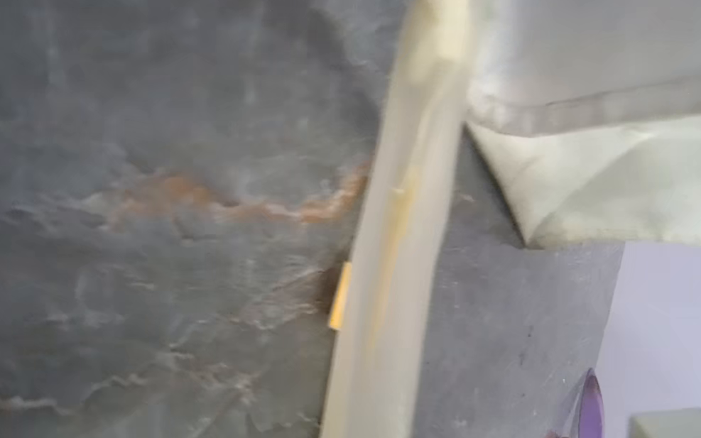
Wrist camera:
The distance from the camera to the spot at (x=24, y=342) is 8.6 centimeters.
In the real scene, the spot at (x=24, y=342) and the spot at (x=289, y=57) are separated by 9.0 centimeters, point to point.
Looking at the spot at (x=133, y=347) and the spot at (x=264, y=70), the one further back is the spot at (x=264, y=70).
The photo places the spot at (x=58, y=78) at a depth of 8.9 centimeters.
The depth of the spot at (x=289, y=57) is 13.5 centimeters.
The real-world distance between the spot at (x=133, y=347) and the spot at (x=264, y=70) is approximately 7.2 centimeters.
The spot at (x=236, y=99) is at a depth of 12.1 centimeters.
